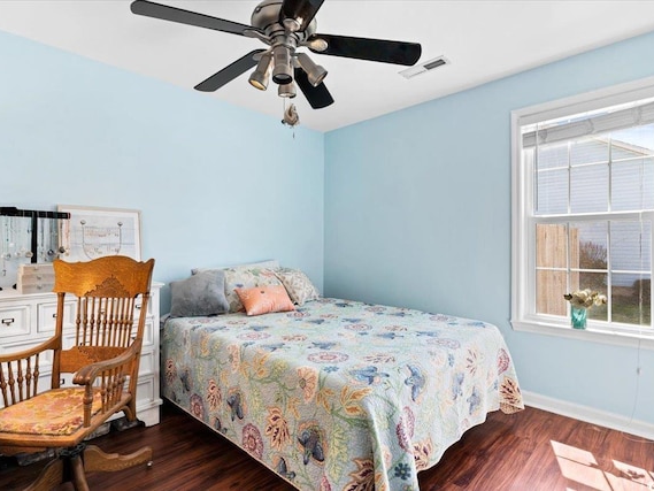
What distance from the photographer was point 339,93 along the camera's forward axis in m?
3.29

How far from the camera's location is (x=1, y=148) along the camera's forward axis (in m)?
2.29

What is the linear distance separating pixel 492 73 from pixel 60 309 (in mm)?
3343

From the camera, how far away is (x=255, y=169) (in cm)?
375

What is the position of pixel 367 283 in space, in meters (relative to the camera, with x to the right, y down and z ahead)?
(0.43, 0.41, 3.97)

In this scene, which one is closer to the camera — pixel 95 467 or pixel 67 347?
pixel 95 467

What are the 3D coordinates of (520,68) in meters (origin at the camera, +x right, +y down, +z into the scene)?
(1.48, -1.36, 2.86)

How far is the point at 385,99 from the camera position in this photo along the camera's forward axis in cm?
342

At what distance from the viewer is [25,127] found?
7.81 feet

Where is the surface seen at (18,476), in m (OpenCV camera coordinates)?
(-1.64, 1.23, 1.92)

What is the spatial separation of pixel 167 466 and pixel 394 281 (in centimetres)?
246

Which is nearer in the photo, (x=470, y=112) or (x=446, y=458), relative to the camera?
(x=446, y=458)

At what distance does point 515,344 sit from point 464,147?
1.68 metres

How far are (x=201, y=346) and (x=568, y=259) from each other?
274 cm

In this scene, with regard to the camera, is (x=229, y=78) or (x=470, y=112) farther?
(x=470, y=112)

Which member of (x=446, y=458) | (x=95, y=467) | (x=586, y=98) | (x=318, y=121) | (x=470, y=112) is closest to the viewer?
(x=95, y=467)

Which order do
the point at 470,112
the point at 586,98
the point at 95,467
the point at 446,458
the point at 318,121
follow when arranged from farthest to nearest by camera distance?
1. the point at 318,121
2. the point at 470,112
3. the point at 586,98
4. the point at 446,458
5. the point at 95,467

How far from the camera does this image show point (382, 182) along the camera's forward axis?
3825 mm

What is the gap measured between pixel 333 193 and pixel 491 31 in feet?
7.65

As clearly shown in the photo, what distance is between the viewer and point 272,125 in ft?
12.7

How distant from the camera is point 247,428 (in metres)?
1.99

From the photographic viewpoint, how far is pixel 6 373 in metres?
1.99

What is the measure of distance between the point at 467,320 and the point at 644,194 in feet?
4.65
